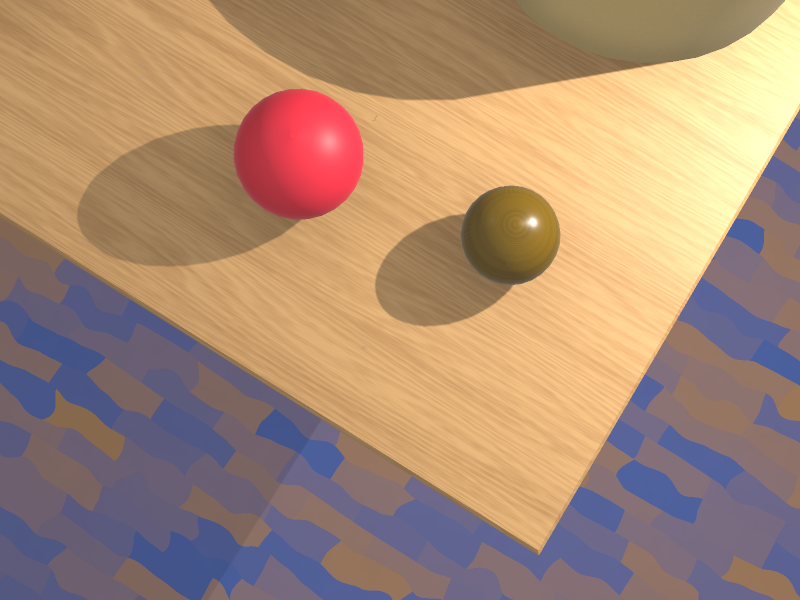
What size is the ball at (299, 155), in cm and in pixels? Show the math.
True size ~ 6.4 cm
Edges: (269, 95), (327, 211)
Size in the image = sqrt((327 - 269)**2 + (211 - 95)**2) = 130 px
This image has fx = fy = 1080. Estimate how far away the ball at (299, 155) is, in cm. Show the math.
Depth = focal length * true size / size in the image = 1080 * 6.4 / 130 = 53.2 cm
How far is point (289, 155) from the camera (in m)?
0.524
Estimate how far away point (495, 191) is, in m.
0.549
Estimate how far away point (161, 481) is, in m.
1.341
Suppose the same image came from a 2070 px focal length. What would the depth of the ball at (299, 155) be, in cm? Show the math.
Depth = focal length * true size / size in the image = 2070 * 6.4 / 130 = 101.9 cm
